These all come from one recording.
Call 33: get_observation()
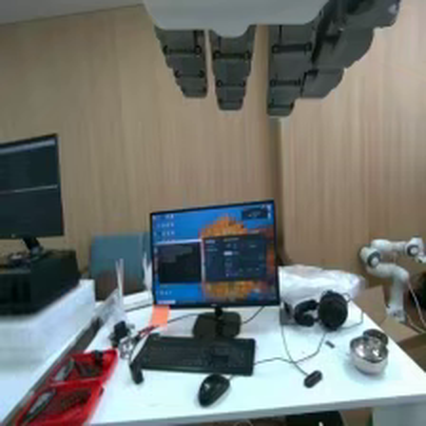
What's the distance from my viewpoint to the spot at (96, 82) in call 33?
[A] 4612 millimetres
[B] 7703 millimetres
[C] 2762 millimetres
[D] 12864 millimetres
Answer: C
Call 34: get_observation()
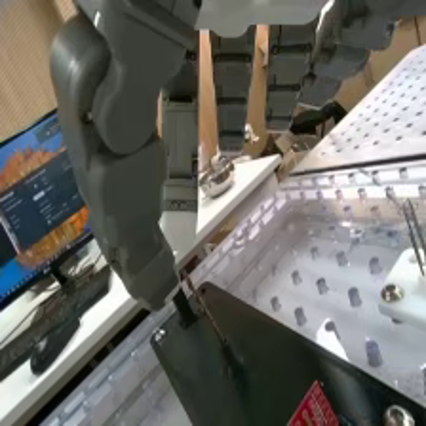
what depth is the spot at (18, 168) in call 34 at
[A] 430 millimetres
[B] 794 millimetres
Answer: B
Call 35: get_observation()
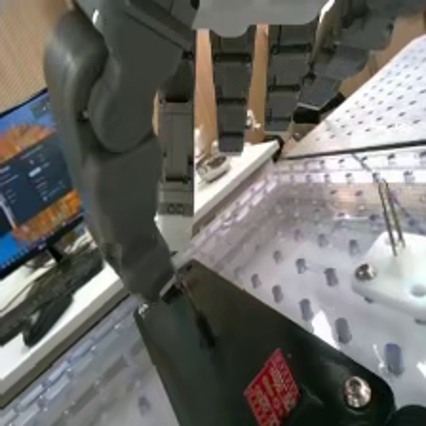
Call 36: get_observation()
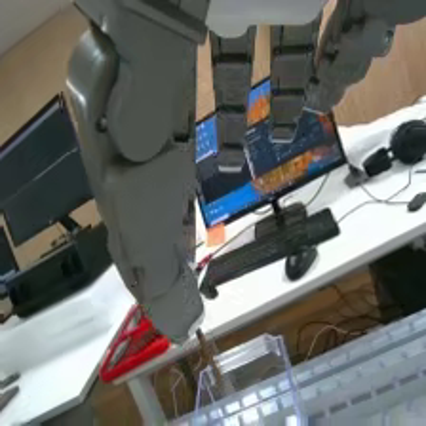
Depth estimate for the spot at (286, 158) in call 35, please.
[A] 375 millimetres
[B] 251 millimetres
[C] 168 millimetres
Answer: A
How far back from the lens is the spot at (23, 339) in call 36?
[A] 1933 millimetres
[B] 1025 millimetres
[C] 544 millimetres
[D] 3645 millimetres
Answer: B
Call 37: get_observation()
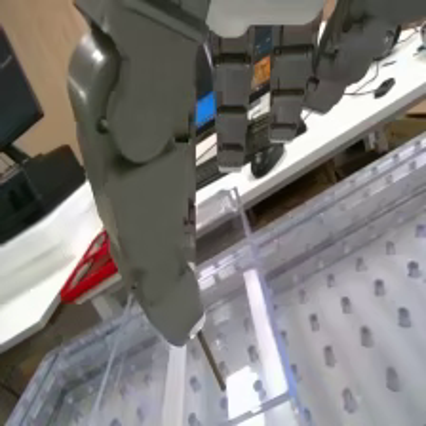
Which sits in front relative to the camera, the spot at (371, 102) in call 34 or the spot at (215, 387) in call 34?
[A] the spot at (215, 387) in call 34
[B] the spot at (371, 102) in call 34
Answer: A
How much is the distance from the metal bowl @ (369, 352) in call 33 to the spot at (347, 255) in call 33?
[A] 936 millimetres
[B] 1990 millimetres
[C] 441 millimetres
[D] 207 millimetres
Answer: B
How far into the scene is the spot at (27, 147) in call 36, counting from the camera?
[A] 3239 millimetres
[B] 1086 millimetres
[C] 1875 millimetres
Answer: B
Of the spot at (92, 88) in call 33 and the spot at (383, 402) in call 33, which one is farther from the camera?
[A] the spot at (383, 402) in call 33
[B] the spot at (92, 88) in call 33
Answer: B
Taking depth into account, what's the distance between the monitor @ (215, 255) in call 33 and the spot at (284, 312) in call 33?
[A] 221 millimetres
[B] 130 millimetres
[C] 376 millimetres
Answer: C
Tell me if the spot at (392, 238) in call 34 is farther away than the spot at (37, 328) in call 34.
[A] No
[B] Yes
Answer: A
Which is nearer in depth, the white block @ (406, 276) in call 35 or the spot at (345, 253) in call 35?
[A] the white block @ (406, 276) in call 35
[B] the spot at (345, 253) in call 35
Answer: A
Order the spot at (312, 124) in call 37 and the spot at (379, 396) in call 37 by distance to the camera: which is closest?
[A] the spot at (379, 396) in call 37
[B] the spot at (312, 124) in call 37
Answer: A
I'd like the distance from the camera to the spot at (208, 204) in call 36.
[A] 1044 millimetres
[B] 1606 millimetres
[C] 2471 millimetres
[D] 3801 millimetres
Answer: A
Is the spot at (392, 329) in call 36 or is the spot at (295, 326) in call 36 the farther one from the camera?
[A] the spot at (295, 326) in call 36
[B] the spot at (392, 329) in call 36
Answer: A
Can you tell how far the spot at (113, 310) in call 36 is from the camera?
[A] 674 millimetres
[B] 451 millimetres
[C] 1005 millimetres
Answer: C
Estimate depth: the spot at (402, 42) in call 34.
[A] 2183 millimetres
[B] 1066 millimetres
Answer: A
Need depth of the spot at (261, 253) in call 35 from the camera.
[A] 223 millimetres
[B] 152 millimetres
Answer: A
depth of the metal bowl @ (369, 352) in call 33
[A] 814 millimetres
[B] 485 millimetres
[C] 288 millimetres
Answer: A
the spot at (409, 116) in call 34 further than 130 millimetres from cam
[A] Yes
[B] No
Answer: A
